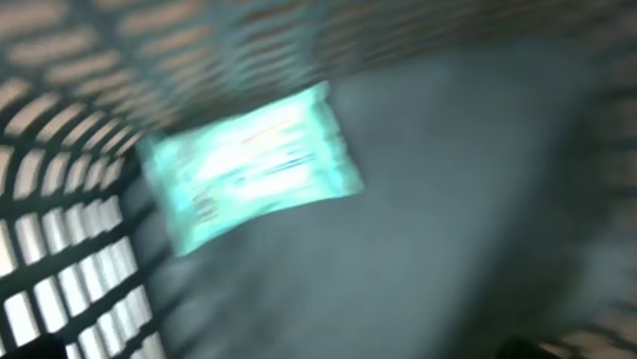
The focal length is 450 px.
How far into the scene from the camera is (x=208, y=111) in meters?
0.290

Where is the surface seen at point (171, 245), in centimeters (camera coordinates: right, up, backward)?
(-10.8, -4.8, -31.9)

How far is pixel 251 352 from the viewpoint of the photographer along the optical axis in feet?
1.082

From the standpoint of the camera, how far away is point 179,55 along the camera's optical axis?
0.186m

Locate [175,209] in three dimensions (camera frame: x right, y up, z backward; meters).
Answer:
(-0.099, -0.021, -0.302)

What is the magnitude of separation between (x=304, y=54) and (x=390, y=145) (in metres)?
0.119

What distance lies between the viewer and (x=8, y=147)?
191 mm

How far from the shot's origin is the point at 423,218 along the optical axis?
33.6cm

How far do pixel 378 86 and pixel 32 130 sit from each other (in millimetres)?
220

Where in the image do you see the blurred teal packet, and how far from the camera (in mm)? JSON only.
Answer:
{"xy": [246, 167], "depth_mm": 298}

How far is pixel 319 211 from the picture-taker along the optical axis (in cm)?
32.9

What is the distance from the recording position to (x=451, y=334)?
1.120 ft

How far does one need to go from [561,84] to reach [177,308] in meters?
0.325

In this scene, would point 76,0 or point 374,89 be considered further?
point 374,89

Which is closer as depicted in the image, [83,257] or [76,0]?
[76,0]

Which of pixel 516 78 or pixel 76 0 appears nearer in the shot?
pixel 76 0

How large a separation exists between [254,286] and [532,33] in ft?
0.868

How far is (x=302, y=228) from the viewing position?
0.329 m
